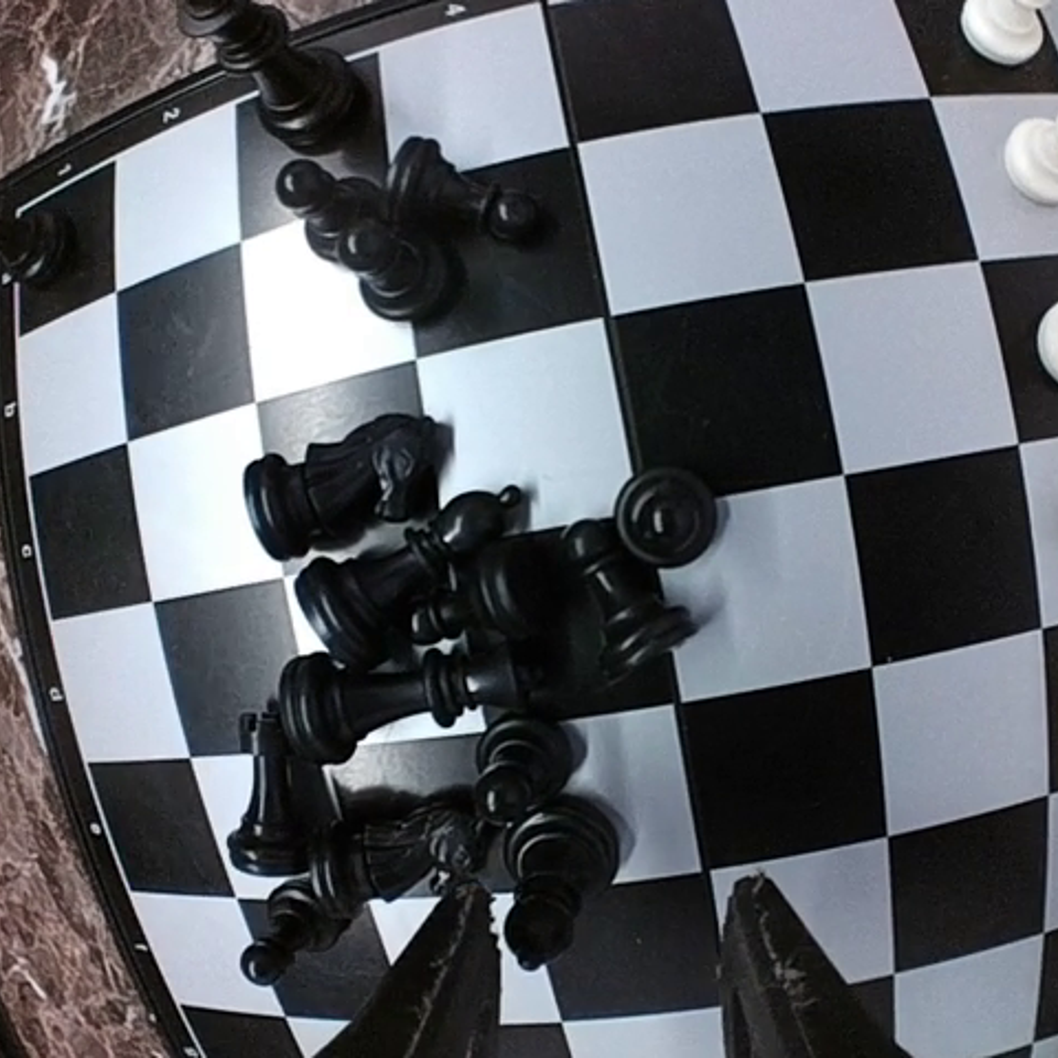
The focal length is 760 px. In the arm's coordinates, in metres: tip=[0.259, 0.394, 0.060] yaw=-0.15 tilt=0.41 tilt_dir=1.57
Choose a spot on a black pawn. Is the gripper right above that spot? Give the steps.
Black pawn: at (563, 854)
Where the gripper would land: (621, 837)
Error right in the image ≈ -0.008 m
Error up in the image ≈ 0.001 m
Image right, in the arm's axes = (cos(yaw), sin(yaw)) = (cos(-0.15), sin(-0.15)) = (0.989, -0.149)
Image up, in the arm's axes = (-sin(yaw), cos(yaw)) = (0.149, 0.989)
Move = error right × image right + error up × image up = -0.008 × (0.989, -0.149) + 0.001 × (0.149, 0.989) = (-0.008, 0.002) m
New position = tip + move = (0.259, 0.394) + (-0.008, 0.002) = (0.251, 0.396) m
Length of the move = √((-0.008)² + 0.002²) = 0.008 m
Lined up (within 0.02 m)? 0.008 < 0.02, so yes
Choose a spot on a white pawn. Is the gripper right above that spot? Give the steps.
White pawn: at (1048, 148)
Where the gripper would land: (621, 837)
Error right in the image ≈ 0.074 m
Error up in the image ≈ 0.115 m
Image right, in the arm's axes = (cos(yaw), sin(yaw)) = (cos(-0.15), sin(-0.15)) = (0.989, -0.149)
Image up, in the arm's axes = (-sin(yaw), cos(yaw)) = (0.149, 0.989)
Move = error right × image right + error up × image up = 0.074 × (0.989, -0.149) + 0.115 × (0.149, 0.989) = (0.090, 0.103) m
New position = tip + move = (0.259, 0.394) + (0.090, 0.103) = (0.349, 0.497) m
Length of the move = √(0.090² + 0.103²) = 0.137 m
Lined up (within 0.02 m)? 0.137 ≥ 0.02, so no
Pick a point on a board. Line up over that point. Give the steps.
Board: at (787, 287)
Where the gripper would land: (621, 837)
Error right in the image ≈ 0.028 m
Error up in the image ≈ 0.090 m
Image right, in the arm's axes = (cos(yaw), sin(yaw)) = (cos(-0.15), sin(-0.15)) = (0.989, -0.149)
Image up, in the arm's axes = (-sin(yaw), cos(yaw)) = (0.149, 0.989)
Move = error right × image right + error up × image up = 0.028 × (0.989, -0.149) + 0.090 × (0.149, 0.989) = (0.041, 0.085) m
New position = tip + move = (0.259, 0.394) + (0.041, 0.085) = (0.300, 0.479) m
Length of the move = √(0.041² + 0.085²) = 0.094 m
Already lined up (within 0.02 m)? 0.094 ≥ 0.02, so no
